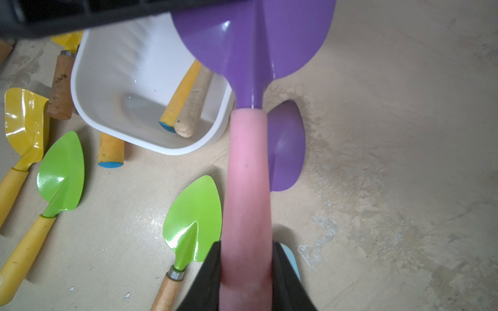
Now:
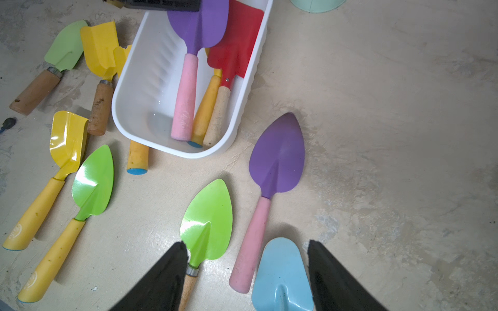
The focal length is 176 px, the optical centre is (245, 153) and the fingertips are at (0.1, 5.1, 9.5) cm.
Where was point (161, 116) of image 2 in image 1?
[140, 99]
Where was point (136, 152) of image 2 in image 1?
[108, 141]
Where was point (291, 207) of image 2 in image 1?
[287, 208]
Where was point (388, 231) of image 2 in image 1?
[390, 236]
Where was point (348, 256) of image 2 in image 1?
[346, 260]
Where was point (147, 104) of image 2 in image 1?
[119, 84]
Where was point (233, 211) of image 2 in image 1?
[222, 211]
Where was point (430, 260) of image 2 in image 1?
[431, 267]
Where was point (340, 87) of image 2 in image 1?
[350, 71]
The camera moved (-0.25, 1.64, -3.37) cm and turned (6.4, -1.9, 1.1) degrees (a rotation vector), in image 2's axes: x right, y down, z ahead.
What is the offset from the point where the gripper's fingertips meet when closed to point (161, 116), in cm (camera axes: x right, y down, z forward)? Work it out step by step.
Same point in image 1: (140, 99)
Lens distortion: small, but non-square pixels can throw off triangulation
Depth ≈ 28.3 cm
Right of the camera ≈ -13.5 cm
Down from the camera ≈ -5.6 cm
Offset = (right, down, depth) - fingertips = (-13.5, -5.6, 28.3) - (0.1, 5.1, 9.5) = (-13.6, -10.7, 18.8) cm
Is that point where the fingertips would close? no
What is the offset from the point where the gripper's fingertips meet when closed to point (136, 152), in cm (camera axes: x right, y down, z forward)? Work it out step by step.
Same point in image 1: (108, 141)
Lens distortion: small
Corrected for the turn = (108, 141) rotated by (-6.4, 1.9, -1.1) degrees = (117, 163)
Disparity in x = 117 - 136 = -19 px
Pixels from centre = 117 - 245 = -128 px
Depth = (focal length · move right - pixels from centre · move ahead) / disparity = (176 · (-0.25) - (-128) · (-3.37)) / (-19) = (-44 - 431.36) / (-19) = -475.36 / (-19) = 25.0 cm
Right of the camera ≈ -15.6 cm
Down from the camera ≈ -0.3 cm
Offset = (right, down, depth) - fingertips = (-15.6, -0.3, 25.0) - (0.1, 5.1, 9.5) = (-15.7, -5.4, 15.5) cm
Is that point where the fingertips would close? no
